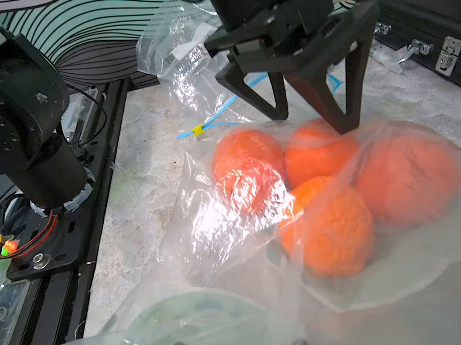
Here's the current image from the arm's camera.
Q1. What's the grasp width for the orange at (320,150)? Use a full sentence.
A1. The orange at (320,150) is roughly 6 centimetres across.

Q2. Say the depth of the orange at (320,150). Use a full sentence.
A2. The estimated depth of the orange at (320,150) from the camera is 22 centimetres.

